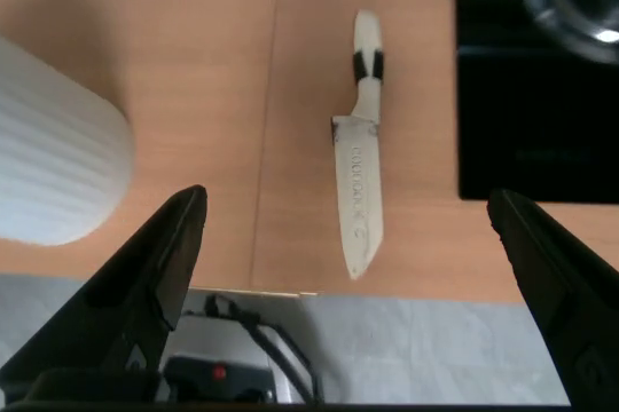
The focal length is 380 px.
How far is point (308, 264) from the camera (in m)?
0.355
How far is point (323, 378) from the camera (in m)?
1.046
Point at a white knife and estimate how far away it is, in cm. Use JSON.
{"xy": [361, 172], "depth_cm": 35.7}
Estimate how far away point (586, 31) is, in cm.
37.4
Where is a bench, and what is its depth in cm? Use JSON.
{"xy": [198, 69], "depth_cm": 41.3}
